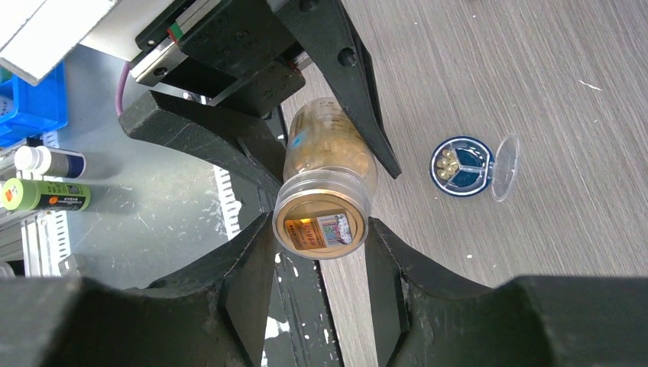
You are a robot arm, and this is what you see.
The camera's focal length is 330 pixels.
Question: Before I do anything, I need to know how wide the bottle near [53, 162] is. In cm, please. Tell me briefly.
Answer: From the image, the width of the bottle near [53, 162] is estimated at 4.7 centimetres.

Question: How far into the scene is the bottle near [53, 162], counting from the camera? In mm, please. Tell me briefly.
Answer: Along the camera's viewing axis, the bottle near [53, 162] is 557 millimetres out.

